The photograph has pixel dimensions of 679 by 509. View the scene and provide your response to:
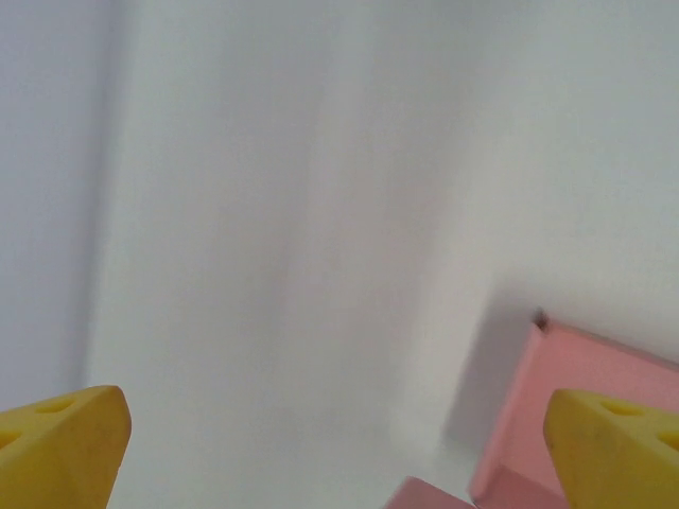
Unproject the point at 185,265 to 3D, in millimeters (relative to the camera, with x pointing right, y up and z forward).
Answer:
(-134, -10, 369)

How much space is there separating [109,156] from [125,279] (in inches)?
4.92

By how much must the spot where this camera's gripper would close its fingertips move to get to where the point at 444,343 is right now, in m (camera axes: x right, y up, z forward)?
(0.066, -0.021, 0.167)

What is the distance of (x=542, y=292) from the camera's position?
0.231m

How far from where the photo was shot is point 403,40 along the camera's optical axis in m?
0.264

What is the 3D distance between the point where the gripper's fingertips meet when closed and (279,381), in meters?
0.244

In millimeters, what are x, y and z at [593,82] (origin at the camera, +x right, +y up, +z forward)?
(135, 90, 215)

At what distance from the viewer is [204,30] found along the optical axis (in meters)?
0.346

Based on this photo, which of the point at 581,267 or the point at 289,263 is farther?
the point at 289,263

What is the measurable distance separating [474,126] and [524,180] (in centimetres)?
4.4

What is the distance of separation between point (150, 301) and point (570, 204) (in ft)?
1.167

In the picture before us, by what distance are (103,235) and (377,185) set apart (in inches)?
12.08

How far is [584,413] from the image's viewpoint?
0.263 feet

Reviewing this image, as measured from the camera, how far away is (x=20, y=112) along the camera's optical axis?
0.387 meters

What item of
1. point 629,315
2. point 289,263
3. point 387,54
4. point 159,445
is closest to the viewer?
point 629,315

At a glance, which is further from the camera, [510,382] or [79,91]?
[79,91]

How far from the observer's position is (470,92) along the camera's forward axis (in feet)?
0.807

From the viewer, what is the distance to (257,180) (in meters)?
0.326

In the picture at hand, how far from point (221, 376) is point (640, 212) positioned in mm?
317

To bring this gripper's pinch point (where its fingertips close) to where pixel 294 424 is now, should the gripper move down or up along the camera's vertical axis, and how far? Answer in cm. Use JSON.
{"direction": "down", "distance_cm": 9.6}

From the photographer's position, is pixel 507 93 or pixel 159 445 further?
pixel 159 445

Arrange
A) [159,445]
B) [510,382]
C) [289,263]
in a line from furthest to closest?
[159,445] → [289,263] → [510,382]

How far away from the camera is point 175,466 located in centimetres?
38.8

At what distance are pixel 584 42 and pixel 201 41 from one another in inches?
11.24

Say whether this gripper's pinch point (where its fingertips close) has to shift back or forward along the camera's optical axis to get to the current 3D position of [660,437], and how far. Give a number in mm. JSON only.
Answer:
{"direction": "back", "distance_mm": 23}

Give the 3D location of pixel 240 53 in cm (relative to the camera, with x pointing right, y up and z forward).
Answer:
(-7.6, 16.0, 32.9)

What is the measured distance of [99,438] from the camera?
83 millimetres
